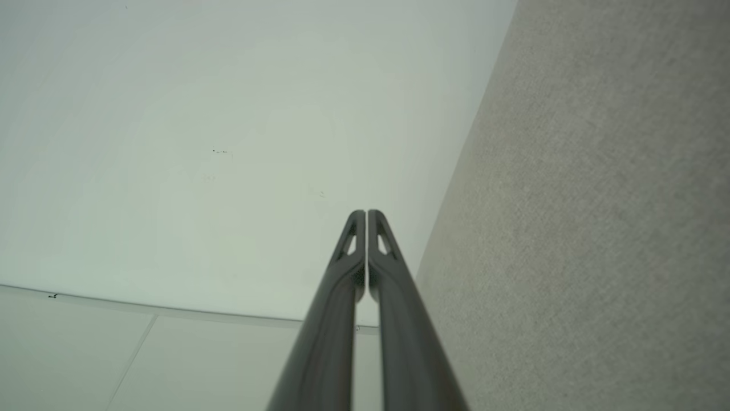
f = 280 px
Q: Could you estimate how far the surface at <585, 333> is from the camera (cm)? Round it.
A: 16 centimetres
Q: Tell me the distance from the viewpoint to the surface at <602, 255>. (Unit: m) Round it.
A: 0.16 metres
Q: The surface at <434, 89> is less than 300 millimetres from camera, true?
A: no
